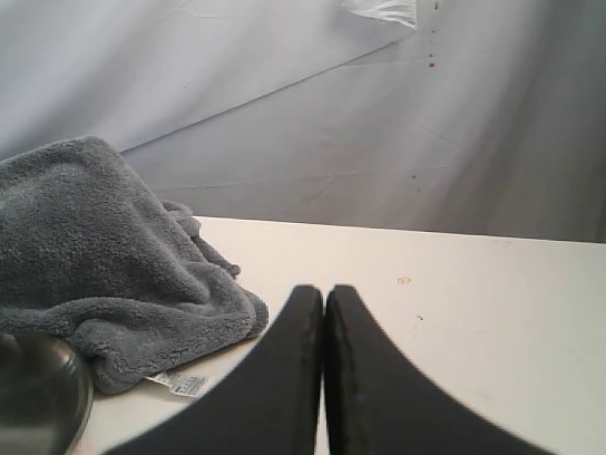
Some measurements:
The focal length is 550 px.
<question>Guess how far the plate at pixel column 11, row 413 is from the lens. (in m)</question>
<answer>About 0.399 m.</answer>
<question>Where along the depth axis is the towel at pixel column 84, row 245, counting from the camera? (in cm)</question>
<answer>About 46.9 cm.</answer>
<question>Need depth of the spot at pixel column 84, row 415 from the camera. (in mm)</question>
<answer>About 390 mm.</answer>
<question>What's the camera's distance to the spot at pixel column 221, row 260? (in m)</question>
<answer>About 0.595 m.</answer>
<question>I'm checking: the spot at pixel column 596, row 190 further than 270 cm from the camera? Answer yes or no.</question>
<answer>No.</answer>
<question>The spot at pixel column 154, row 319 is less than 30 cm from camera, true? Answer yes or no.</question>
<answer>No.</answer>
